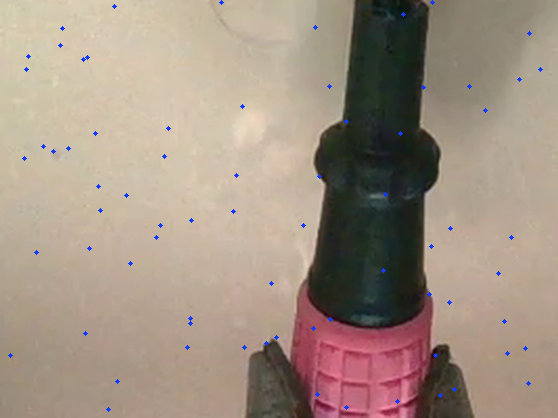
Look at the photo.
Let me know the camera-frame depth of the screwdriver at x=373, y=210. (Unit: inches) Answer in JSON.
{"value_in": 4.6}

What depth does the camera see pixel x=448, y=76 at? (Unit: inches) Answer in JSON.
{"value_in": 6.6}

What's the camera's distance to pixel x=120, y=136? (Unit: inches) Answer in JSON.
{"value_in": 7.3}

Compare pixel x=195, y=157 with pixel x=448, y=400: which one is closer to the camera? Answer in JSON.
{"value": "pixel x=448, y=400"}

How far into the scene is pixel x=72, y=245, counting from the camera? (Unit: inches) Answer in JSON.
{"value_in": 8.0}

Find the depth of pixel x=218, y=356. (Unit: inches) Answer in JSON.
{"value_in": 8.5}

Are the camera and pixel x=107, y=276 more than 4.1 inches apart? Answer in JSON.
{"value": true}

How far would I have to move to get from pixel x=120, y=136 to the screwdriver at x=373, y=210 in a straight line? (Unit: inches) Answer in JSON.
{"value_in": 3.3}

